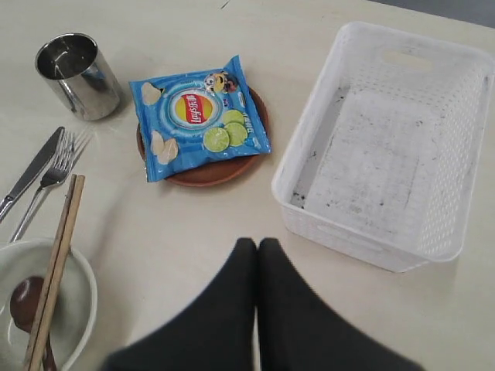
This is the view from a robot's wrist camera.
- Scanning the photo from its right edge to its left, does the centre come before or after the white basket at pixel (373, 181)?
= after
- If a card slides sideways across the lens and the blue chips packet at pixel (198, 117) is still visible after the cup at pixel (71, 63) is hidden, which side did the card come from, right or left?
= left
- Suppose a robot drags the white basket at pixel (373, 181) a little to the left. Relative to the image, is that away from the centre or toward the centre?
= toward the centre
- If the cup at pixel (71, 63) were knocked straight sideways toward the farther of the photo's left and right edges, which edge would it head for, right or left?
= right
